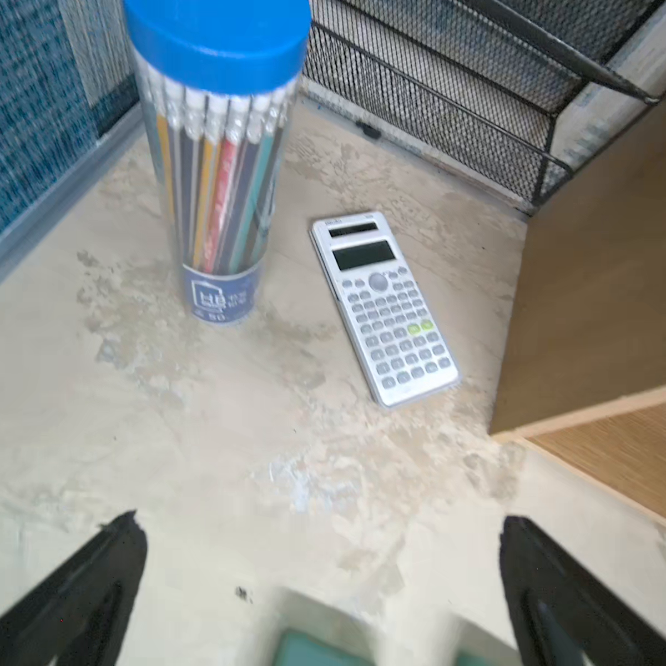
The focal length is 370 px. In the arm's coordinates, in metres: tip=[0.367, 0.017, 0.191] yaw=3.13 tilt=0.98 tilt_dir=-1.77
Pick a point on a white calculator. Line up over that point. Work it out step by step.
White calculator: pixel (395, 336)
Spot straight below the gripper: (254, 534)
Gap right in the image ≈ 0.102 m
Gap up in the image ≈ 0.137 m
Image right, in the arm's axes = (cos(yaw), sin(yaw)) = (cos(3.13), sin(3.13)) = (-1.000, 0.012)
Image up, in the arm's axes = (-sin(yaw), cos(yaw)) = (-0.012, -1.000)
Move = gap right × image right + gap up × image up = 0.102 × (-1.000, 0.012) + 0.137 × (-0.012, -1.000) = (-0.104, -0.136) m
Target = tip + move = (0.367, 0.017) + (-0.104, -0.136) = (0.263, -0.119) m
Length of the move = √((-0.104)² + (-0.136)²) = 0.171 m
Lined up before the move (within 0.02 m)? 0.171 ≥ 0.02, so no
